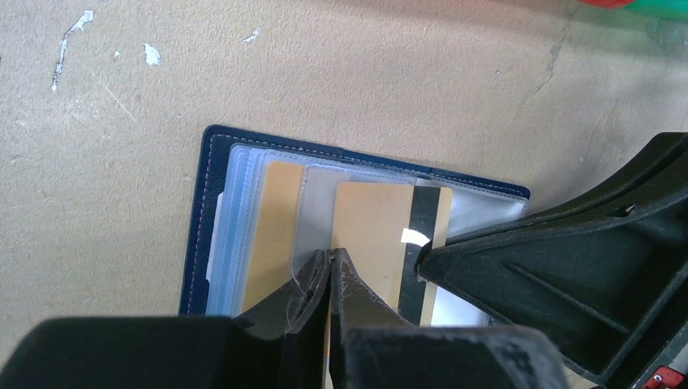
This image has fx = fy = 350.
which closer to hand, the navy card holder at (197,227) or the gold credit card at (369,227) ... the gold credit card
